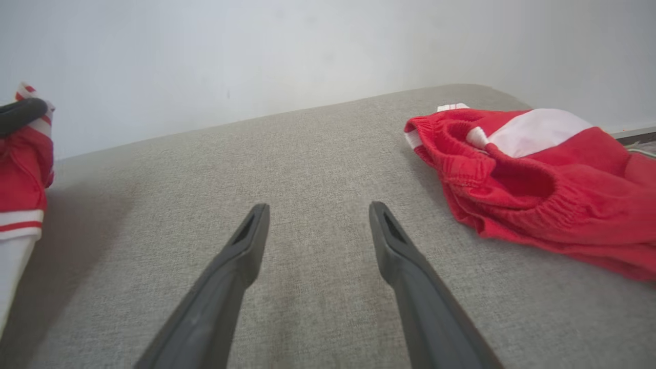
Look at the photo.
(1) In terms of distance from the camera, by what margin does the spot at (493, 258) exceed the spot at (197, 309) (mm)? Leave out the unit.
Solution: 85
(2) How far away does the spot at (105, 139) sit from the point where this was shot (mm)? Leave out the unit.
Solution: 513
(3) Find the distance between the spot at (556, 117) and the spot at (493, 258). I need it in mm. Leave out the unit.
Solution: 151
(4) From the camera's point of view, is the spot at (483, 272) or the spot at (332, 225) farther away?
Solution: spot at (332, 225)
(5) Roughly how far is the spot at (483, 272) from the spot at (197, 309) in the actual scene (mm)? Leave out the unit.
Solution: 147
